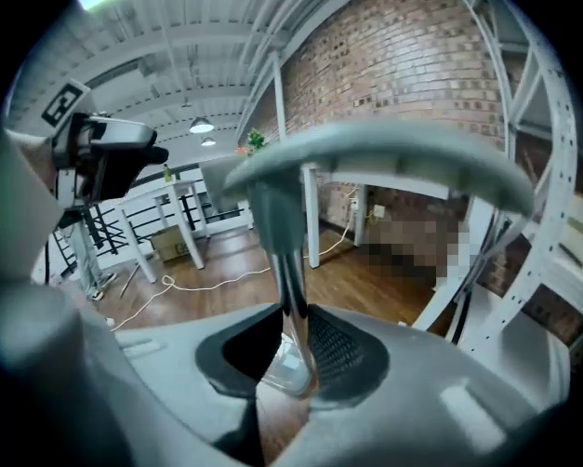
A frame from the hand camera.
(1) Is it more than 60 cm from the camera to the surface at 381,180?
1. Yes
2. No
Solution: 2. No
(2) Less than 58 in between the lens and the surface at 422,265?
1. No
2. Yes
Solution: 2. Yes
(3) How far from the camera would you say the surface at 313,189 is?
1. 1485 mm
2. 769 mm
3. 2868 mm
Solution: 2. 769 mm
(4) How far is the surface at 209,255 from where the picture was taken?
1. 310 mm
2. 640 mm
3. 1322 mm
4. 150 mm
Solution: 3. 1322 mm
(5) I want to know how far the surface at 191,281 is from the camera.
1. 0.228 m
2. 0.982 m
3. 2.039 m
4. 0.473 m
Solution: 2. 0.982 m
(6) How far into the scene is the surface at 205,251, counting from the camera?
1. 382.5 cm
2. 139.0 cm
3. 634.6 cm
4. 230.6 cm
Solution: 2. 139.0 cm
